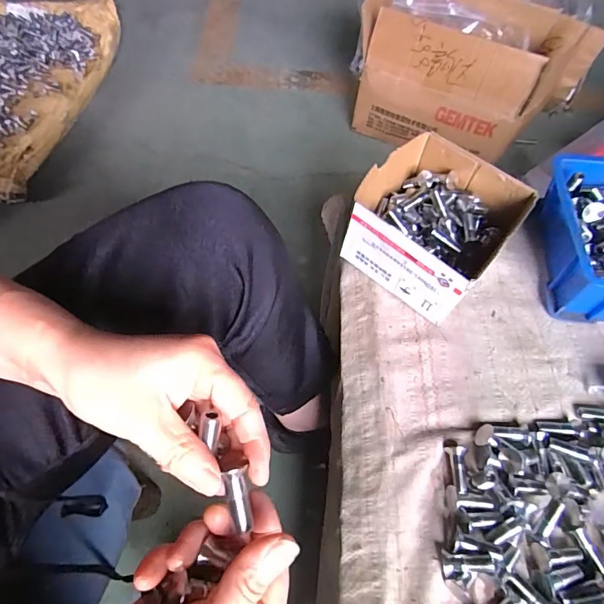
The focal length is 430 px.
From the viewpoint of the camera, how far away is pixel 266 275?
34.6 centimetres

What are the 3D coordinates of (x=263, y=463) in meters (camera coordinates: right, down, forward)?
(-0.021, 0.086, 0.228)

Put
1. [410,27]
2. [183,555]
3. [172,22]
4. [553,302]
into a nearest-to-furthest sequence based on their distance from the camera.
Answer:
[183,555] → [553,302] → [410,27] → [172,22]

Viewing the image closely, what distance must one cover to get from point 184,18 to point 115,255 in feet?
4.876

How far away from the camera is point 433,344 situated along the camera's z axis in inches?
16.65

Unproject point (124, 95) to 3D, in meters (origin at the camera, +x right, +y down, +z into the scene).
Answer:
(-0.475, -0.552, 1.143)

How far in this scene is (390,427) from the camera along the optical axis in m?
0.372

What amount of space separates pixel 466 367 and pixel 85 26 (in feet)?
4.550

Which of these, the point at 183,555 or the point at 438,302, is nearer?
the point at 183,555

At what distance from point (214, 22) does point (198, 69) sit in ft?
1.120

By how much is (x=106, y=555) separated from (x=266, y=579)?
0.306 metres

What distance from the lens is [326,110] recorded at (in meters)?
1.127

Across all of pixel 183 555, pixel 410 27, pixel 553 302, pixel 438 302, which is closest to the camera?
pixel 183 555

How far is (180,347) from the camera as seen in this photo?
22.4 centimetres

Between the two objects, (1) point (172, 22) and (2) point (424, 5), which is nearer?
(2) point (424, 5)

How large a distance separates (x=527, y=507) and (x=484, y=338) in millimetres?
156

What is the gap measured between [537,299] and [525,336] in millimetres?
62

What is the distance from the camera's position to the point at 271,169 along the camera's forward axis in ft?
3.289

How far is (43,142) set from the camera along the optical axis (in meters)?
0.933

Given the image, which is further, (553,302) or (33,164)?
(33,164)

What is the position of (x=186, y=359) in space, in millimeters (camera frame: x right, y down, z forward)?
(-60, 30, 222)

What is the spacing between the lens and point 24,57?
1.122 meters

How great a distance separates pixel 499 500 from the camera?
340mm
